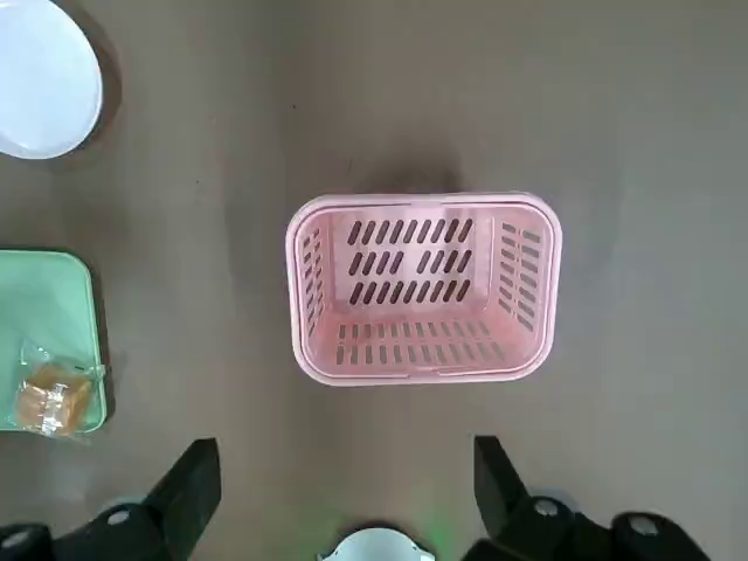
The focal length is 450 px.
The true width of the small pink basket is 195 millimetres.
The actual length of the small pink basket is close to 275 millimetres.
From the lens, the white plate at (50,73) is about 532 millimetres away.
